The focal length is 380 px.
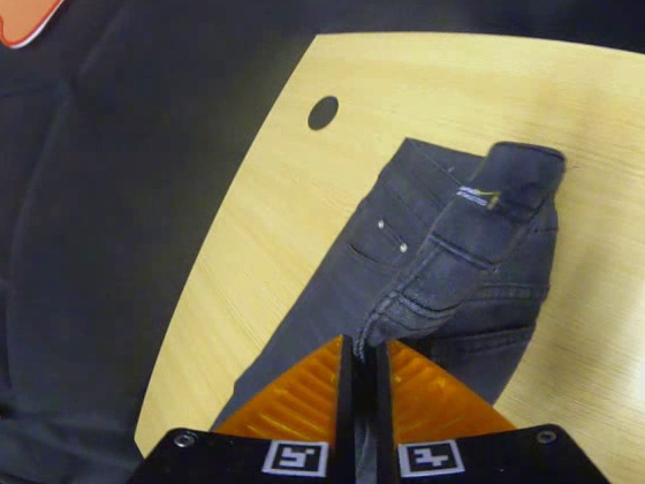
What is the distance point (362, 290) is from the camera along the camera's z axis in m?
0.34

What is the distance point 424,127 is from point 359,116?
95mm

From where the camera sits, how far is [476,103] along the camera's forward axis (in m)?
0.30

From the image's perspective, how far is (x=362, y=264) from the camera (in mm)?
344

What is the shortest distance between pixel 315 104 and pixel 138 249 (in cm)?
34.4

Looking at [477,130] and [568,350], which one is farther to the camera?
[477,130]

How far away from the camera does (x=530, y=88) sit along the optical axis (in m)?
0.26

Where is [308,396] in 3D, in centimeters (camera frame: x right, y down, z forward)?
(-0.5, 5.5, 10.6)

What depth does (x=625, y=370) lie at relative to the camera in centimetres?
16.8

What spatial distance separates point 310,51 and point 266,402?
1.856ft

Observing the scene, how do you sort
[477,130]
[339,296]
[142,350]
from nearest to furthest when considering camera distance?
[477,130], [339,296], [142,350]

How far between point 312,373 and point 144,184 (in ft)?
1.40

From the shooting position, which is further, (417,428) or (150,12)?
(150,12)

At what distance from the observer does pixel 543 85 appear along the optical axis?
0.25m

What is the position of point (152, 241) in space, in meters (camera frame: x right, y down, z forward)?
(-0.250, 0.007, 0.504)

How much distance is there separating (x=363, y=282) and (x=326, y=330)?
67 mm

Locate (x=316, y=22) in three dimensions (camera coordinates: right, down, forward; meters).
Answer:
(-0.018, -0.380, 0.476)

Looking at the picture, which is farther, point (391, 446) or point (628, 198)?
point (628, 198)

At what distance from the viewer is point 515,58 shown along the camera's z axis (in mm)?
273

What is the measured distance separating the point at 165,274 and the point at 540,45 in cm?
60.2

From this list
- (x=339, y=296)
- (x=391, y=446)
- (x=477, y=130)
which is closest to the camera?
(x=391, y=446)

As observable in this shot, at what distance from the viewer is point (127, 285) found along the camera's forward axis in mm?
508

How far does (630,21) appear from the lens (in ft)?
1.24
